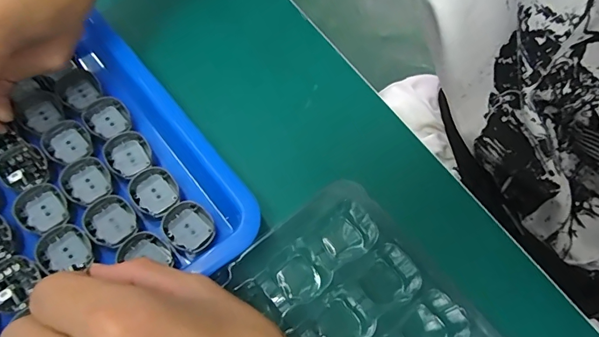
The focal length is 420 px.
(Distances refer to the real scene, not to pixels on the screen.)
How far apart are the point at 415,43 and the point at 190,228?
4.163 feet

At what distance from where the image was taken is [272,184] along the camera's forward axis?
26.1 cm

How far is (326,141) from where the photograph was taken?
0.272 meters

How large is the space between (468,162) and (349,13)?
1.158 meters

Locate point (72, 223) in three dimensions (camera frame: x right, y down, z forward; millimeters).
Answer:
(-123, 30, 232)

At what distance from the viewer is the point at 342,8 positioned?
1.399 m

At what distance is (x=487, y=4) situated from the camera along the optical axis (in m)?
0.251

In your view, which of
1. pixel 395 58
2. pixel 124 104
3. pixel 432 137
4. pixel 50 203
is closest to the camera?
pixel 50 203

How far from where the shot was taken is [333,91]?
29.1cm

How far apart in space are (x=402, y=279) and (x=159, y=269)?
12.6 cm

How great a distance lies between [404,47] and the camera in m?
1.345

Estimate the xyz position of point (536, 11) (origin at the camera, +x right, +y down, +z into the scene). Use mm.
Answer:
(117, -77, 204)

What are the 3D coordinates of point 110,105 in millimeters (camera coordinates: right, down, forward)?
(-118, -39, 266)

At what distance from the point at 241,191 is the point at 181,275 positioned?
6.3cm

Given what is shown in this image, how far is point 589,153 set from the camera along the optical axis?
251mm

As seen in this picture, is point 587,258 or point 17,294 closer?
point 17,294

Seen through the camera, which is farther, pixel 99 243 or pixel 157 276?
pixel 99 243

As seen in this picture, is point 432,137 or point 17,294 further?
point 432,137

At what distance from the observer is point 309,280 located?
0.234 meters

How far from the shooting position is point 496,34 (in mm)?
257

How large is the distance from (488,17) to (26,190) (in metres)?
0.288

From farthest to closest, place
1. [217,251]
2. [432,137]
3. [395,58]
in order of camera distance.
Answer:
[395,58]
[432,137]
[217,251]

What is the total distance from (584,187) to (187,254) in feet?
0.848
